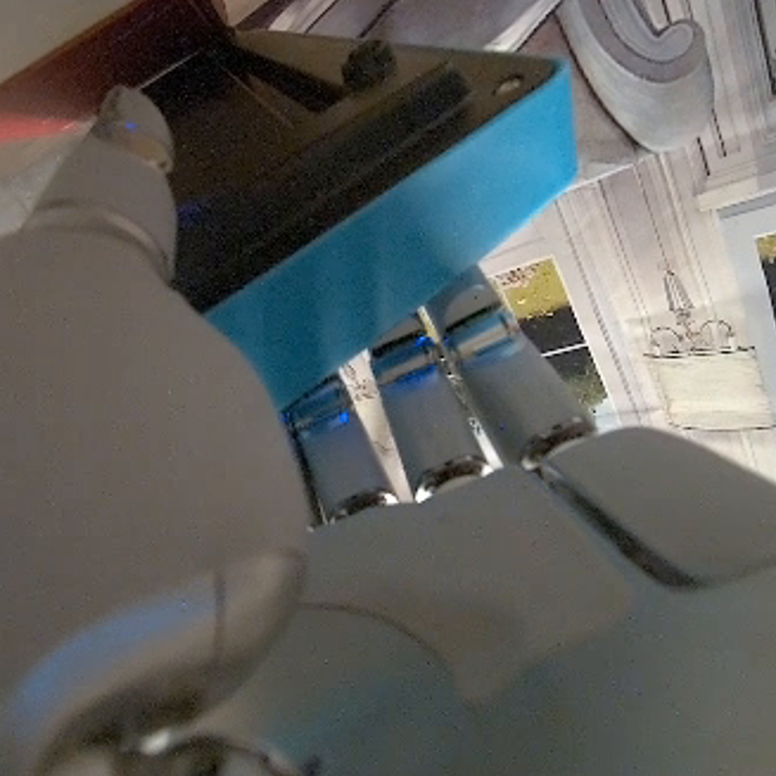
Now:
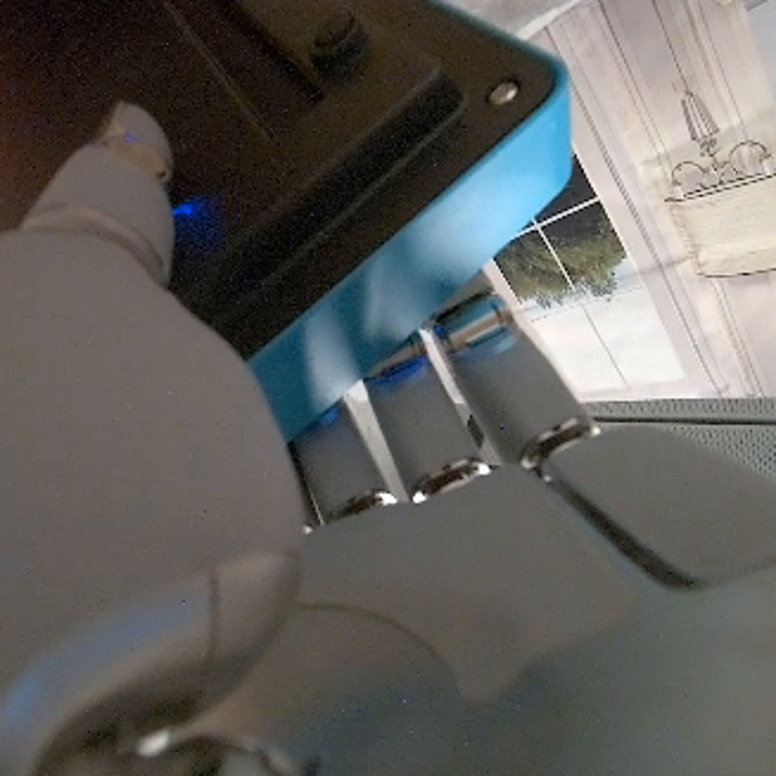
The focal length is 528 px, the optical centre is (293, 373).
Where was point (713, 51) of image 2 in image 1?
[691, 244]
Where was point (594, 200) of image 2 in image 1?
[582, 345]
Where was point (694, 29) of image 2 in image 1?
[676, 224]
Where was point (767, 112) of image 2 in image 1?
[733, 300]
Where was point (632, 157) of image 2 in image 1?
[618, 315]
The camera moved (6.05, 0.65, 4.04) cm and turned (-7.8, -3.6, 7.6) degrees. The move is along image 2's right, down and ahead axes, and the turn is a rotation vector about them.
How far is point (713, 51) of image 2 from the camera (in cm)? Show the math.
Same point in image 1: (691, 244)
Lens distortion: small, but non-square pixels can throw off triangulation
Depth by eye ≈ 48.0 cm
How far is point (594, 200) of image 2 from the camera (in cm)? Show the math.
Same point in image 1: (582, 345)
Lens distortion: small, but non-square pixels can throw off triangulation
Depth by eye ≈ 63.5 cm
